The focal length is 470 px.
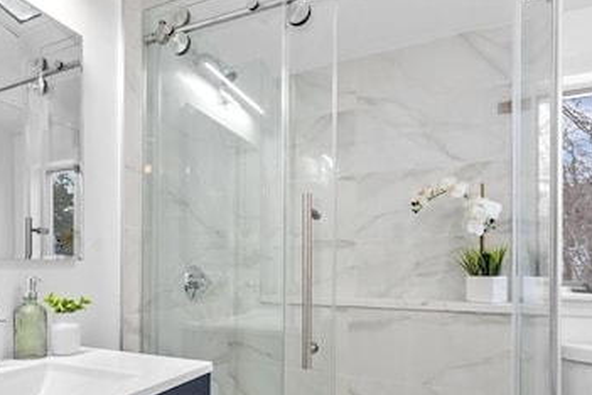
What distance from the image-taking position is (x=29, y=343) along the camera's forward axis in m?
1.08

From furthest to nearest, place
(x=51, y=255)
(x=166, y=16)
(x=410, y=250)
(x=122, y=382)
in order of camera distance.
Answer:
1. (x=410, y=250)
2. (x=166, y=16)
3. (x=51, y=255)
4. (x=122, y=382)

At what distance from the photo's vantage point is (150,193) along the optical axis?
5.57 feet

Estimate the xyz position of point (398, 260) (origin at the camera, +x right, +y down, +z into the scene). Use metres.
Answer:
(0.45, 0.31, 2.29)

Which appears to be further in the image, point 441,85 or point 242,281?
point 441,85

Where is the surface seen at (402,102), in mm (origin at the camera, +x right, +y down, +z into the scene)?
(468, -427, 2439)

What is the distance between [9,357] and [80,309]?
232 mm

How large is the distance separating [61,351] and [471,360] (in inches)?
61.5

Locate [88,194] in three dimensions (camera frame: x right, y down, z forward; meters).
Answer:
(-0.67, -0.01, 1.43)

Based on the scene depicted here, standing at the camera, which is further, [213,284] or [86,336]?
[213,284]

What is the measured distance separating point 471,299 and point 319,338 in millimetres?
801

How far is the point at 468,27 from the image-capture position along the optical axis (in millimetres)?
2380

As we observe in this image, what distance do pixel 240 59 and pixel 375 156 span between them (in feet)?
3.12

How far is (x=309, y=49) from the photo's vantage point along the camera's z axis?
1.66m

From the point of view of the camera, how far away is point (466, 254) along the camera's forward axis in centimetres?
216

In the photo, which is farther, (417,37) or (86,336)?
(417,37)

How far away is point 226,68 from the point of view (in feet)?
5.68

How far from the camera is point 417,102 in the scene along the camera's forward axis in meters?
2.42

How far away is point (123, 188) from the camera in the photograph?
5.28 feet

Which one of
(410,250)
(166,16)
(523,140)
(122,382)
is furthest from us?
(410,250)

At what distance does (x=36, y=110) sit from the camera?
125 cm

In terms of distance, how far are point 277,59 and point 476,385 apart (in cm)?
145

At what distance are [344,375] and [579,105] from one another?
4.99ft
